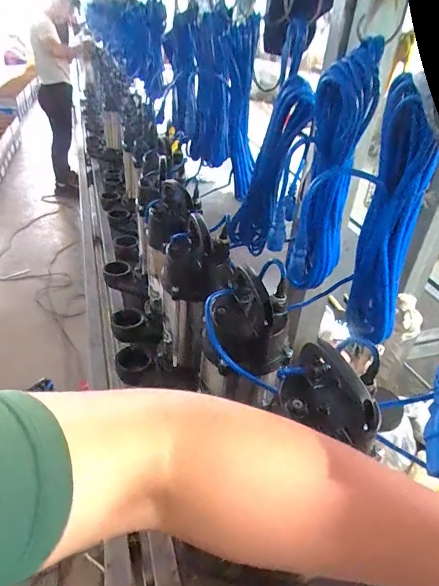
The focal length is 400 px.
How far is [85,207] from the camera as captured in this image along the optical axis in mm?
2359

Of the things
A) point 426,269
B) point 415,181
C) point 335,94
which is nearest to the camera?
point 415,181

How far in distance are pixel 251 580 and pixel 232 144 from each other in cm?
93.3

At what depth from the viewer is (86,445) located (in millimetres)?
234

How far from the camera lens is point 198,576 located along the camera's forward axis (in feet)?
1.92

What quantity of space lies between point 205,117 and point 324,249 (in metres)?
0.59

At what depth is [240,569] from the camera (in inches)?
23.15

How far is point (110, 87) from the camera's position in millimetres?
1886

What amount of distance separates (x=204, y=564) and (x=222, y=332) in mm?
341

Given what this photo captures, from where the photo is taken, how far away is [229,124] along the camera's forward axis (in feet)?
3.34

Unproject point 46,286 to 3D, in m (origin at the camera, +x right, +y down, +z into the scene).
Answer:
(-1.085, -0.038, 2.543)

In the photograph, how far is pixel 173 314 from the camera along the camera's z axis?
72.8cm

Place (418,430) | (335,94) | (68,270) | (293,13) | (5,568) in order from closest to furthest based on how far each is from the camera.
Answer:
(5,568)
(335,94)
(293,13)
(418,430)
(68,270)

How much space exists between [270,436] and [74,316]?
2229 mm

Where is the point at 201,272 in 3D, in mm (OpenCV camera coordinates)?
(-31, -35, 681)

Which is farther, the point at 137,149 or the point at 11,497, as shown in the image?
the point at 137,149

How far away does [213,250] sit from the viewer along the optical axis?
698 millimetres

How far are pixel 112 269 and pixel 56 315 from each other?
1.46 meters

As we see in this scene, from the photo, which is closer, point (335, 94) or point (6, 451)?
point (6, 451)

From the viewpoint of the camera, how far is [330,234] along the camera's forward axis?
637mm

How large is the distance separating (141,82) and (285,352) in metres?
2.19

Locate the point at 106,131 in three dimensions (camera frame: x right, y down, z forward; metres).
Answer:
(-0.598, -0.854, 2.145)

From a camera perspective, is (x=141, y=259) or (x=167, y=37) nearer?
(x=141, y=259)
